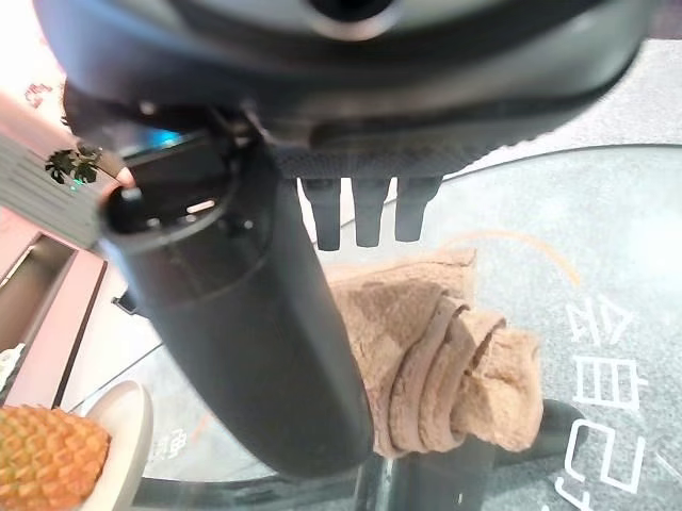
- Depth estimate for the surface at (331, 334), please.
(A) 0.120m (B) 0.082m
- B
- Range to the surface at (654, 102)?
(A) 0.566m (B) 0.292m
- A
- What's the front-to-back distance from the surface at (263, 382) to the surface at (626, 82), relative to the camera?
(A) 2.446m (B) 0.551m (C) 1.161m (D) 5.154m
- B
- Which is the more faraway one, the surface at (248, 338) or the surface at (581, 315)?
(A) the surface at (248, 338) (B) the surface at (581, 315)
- B
